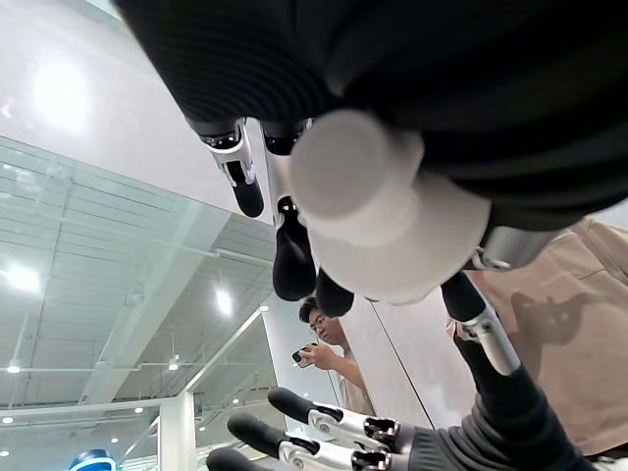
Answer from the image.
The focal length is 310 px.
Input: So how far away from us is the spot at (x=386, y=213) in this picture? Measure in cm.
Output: The depth is 6 centimeters.
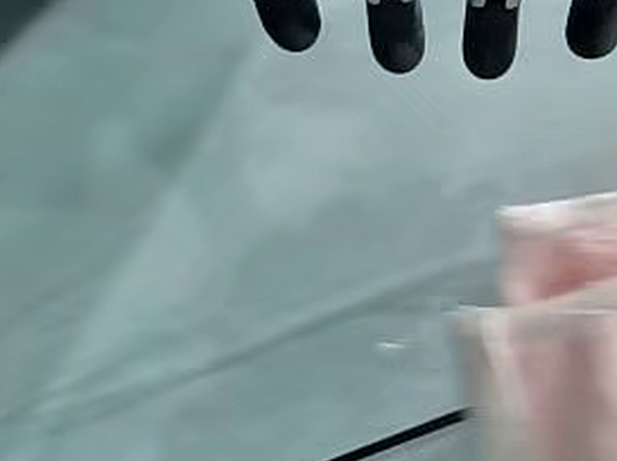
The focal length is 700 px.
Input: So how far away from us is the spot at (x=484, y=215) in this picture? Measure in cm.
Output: The depth is 29 centimeters.
